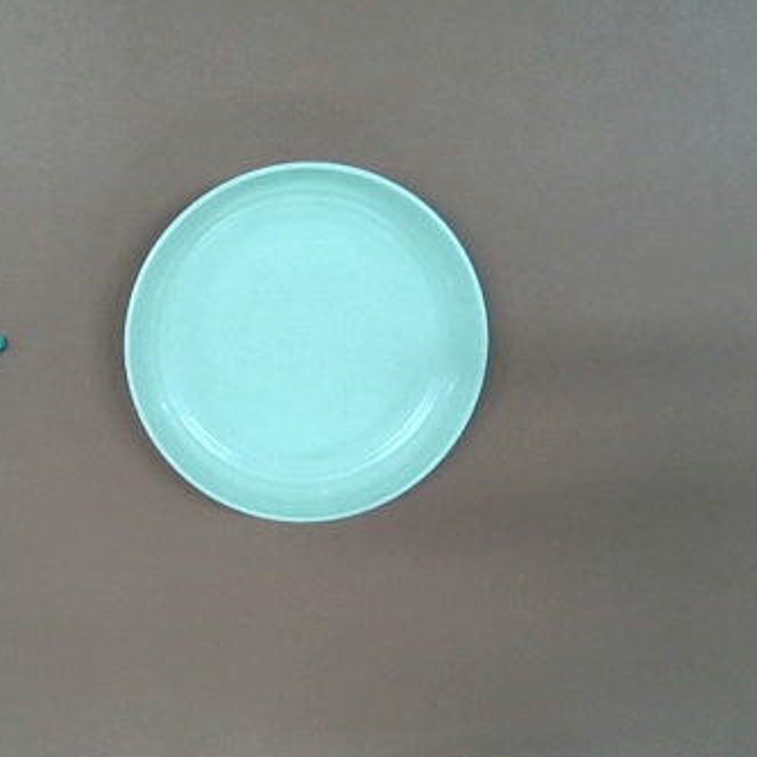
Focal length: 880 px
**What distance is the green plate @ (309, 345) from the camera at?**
49.9 cm

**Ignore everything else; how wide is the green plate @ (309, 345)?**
19.8 cm

